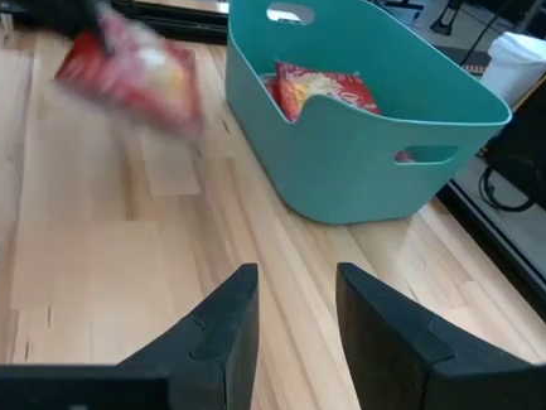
1. Identify whether the red popcorn bag seen at (304, 81) is left or right of the gripper in the image. Answer in a sentence.
Relative to my fingers, the red popcorn bag seen at (304, 81) is on my right.
2. Relative to the gripper, how far over to the left or right is the basket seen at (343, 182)? Answer in a sentence.
Measured sideways from the fingers, the position of the basket is 2.0 inches right.
3. End effector frame, image vertical: up or down toward the red popcorn bag seen at (304, 81)? Answer in a sentence.
For the jaws to point directly at the red popcorn bag seen at (304, 81), the camera frame direction is up.
4. Ignoring left-right and up-down, how far ahead of the fingers along the tool axis is the red popcorn bag seen at (304, 81)? Answer in a sentence.
The approach depth from the fingertips to the red popcorn bag seen at (304, 81) is about 12.8 inches.
5. What's the approach distance from the fingertips to the basket? Answer in a sentence.
Looking down the gripper's axis, the fingertips are behind the basket by 8.1 inches.
